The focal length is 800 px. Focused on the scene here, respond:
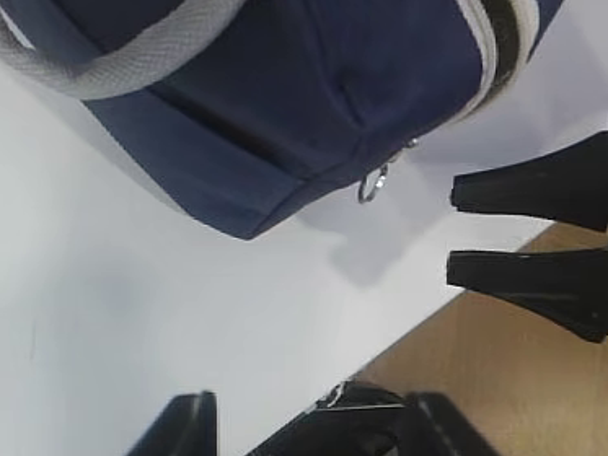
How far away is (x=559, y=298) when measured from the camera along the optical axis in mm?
285

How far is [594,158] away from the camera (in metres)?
0.307

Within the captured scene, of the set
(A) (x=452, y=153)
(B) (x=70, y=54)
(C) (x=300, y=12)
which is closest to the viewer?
(C) (x=300, y=12)

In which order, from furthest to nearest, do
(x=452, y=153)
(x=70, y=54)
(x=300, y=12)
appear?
(x=452, y=153), (x=70, y=54), (x=300, y=12)

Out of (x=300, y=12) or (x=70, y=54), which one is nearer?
(x=300, y=12)

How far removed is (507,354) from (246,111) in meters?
1.157

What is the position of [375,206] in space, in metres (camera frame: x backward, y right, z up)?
(-0.440, 0.039, 0.012)

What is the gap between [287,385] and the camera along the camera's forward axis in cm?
40.9

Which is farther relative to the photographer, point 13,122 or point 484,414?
point 484,414

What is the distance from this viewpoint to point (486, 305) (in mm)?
1334

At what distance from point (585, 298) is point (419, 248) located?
6.67 inches

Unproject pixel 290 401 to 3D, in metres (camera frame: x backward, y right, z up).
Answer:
(-0.409, -0.007, -0.089)

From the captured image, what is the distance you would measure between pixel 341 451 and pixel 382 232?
56.2 cm

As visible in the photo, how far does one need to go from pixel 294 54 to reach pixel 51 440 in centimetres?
21.8

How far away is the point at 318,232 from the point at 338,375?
3.01 inches

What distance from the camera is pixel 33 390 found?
36.3 cm

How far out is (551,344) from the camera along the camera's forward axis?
1378 millimetres

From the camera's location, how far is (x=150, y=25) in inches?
10.53

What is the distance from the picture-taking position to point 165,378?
0.384m

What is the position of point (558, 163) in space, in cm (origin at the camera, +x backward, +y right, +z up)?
(-31.6, 9.9, 2.5)

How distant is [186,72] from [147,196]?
0.138 m

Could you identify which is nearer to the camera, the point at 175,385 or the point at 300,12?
the point at 300,12

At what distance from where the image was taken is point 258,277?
1.349ft
